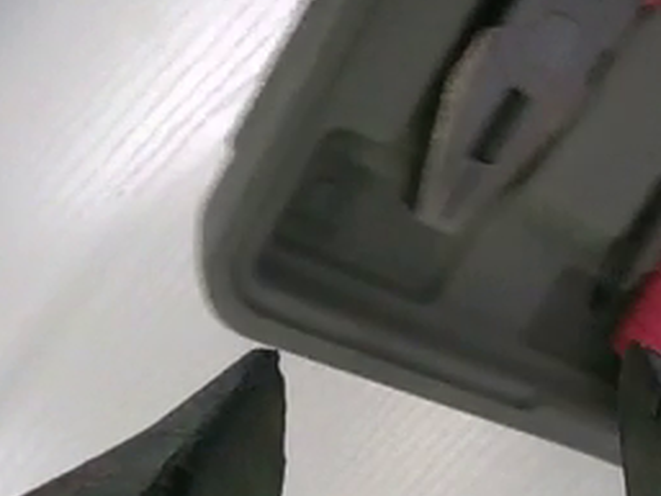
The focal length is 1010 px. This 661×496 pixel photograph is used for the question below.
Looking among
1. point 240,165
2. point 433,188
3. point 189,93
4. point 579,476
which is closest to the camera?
point 240,165

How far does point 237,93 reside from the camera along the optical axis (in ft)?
0.91

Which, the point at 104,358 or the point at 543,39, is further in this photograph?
the point at 104,358

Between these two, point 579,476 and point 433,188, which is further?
point 579,476

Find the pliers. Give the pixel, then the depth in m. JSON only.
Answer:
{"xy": [495, 98], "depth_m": 0.161}

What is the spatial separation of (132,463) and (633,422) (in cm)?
6.7

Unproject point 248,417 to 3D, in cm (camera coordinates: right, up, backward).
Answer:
(-0.9, -2.0, -12.4)

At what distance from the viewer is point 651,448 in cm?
12.1

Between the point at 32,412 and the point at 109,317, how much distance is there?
0.04 meters

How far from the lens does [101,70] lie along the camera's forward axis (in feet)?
0.96

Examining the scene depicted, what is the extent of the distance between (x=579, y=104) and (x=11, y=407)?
20.4 centimetres

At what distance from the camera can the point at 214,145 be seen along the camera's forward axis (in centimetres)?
28.2

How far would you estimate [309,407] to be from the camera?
0.905 ft

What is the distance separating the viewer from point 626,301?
20.5cm

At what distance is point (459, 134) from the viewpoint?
0.524ft

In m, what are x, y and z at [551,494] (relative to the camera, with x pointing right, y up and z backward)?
(0.056, -0.062, -0.254)

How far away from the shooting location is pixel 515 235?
18.8 centimetres

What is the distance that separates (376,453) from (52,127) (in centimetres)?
12.9
